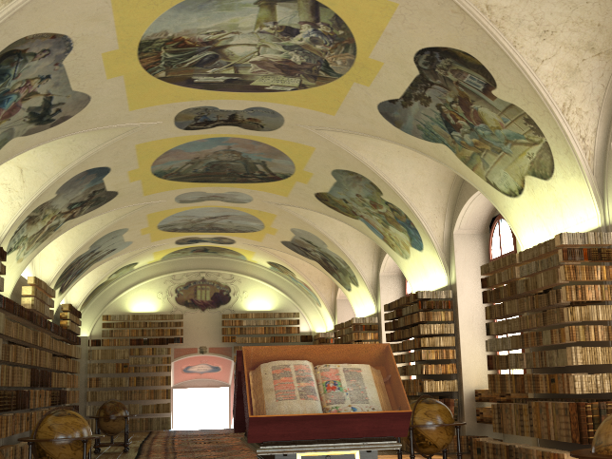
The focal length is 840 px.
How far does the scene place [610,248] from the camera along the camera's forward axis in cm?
1292

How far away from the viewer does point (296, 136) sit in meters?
19.6

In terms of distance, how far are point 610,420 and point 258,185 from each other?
58.6ft

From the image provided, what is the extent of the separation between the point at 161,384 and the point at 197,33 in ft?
79.2

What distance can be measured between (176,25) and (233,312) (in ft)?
81.9

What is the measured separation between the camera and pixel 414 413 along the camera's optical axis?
45.0ft

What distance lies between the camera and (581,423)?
12265 millimetres

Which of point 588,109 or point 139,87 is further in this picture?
point 139,87

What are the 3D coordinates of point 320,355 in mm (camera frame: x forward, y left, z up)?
(6934, -121, -1035)

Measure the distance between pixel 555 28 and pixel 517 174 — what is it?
145 inches

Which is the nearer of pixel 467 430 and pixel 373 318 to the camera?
pixel 467 430

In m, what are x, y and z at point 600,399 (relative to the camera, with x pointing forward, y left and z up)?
(12.84, -4.48, -2.59)

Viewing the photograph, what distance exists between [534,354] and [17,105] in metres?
9.62

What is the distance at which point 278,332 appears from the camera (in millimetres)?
36837

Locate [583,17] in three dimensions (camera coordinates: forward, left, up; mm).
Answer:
(11961, -3987, 3040)

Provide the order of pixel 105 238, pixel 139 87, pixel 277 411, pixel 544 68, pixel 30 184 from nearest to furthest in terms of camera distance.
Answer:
pixel 277 411 < pixel 544 68 < pixel 139 87 < pixel 30 184 < pixel 105 238

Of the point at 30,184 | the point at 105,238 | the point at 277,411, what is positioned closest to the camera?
the point at 277,411

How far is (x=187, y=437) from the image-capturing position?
1138 inches

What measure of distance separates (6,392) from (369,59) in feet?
36.9

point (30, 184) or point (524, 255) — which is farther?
point (30, 184)

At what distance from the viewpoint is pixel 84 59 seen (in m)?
13.8

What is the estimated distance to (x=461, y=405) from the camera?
20.3m

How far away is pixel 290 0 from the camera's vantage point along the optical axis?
42.4 ft
